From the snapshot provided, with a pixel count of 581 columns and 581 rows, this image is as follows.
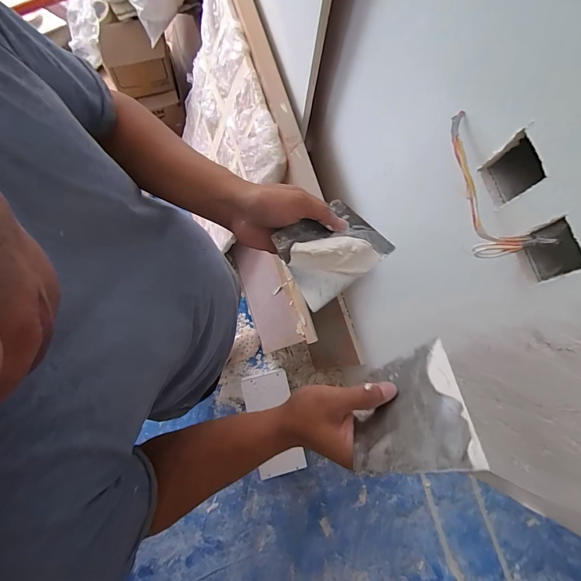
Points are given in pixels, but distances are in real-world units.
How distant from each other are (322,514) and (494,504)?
763 mm

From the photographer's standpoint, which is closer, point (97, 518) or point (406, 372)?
point (97, 518)

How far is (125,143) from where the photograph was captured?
0.371 meters

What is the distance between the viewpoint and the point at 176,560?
1.349m

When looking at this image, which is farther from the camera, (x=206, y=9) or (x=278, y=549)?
(x=278, y=549)

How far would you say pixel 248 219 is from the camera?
375 mm

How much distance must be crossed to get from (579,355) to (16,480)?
498 millimetres

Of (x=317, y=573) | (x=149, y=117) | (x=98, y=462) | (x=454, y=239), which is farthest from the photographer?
(x=317, y=573)

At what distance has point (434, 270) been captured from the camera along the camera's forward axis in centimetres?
86.9

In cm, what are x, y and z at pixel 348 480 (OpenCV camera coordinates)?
(25.0, 82.2, 143.0)

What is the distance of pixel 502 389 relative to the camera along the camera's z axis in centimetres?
49.4

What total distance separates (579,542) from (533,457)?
5.111 feet

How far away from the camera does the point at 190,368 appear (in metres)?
0.462

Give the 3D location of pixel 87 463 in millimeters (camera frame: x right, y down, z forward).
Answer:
(-140, 119, 227)

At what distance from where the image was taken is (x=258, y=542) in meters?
1.377

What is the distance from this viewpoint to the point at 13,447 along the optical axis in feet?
0.619

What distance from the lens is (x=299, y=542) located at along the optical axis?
1382mm

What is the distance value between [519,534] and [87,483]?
6.217ft

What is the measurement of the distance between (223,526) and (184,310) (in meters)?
1.370

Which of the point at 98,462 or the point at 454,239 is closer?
the point at 98,462

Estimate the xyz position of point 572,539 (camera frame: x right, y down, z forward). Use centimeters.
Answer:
(122.4, 108.3, 143.3)

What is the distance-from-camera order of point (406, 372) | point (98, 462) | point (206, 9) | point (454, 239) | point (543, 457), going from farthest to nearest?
1. point (206, 9)
2. point (454, 239)
3. point (543, 457)
4. point (406, 372)
5. point (98, 462)

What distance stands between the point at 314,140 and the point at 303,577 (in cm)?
164.0
